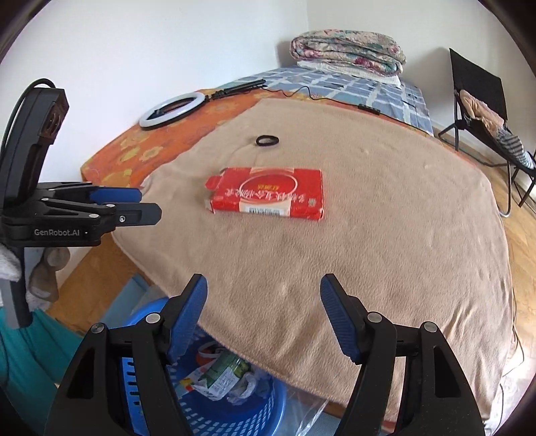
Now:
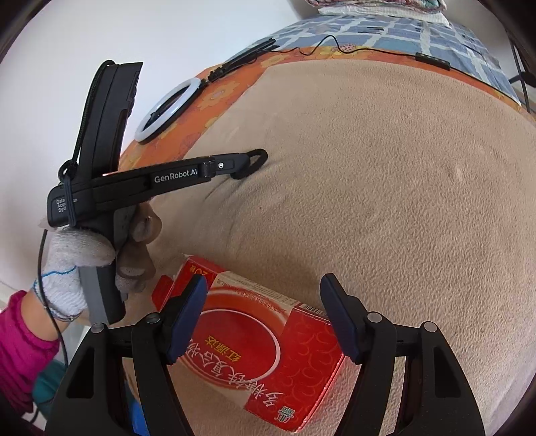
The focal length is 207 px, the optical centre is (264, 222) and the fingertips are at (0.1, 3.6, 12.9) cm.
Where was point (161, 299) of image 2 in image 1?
[215, 185]
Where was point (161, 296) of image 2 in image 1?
[215, 186]
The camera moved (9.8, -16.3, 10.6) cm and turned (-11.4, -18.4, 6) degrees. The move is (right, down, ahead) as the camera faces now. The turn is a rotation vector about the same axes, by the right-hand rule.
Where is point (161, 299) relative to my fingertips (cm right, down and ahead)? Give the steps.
Match in image 1: (215, 185)
Lens distortion: too large to triangulate
Depth ≈ 14.5 cm
Right of the camera ≈ -8.3 cm
Down from the camera ≈ 6.2 cm
From the fingertips = (right, down, depth) − fingertips = (-8.3, 6.2, 14.5) − (0.1, 3.6, 12.9) = (-8.4, 2.6, 1.6) cm
Between the fingers? no
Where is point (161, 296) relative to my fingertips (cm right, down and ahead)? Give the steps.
Match in image 1: (215, 186)
Lens distortion: too large to triangulate
Depth ≈ 14.8 cm
Right of the camera ≈ -8.5 cm
Down from the camera ≈ 6.1 cm
From the fingertips = (right, down, depth) − fingertips = (-8.5, 6.1, 14.8) − (0.1, 3.6, 12.9) = (-8.6, 2.5, 1.9) cm
Between the fingers? no
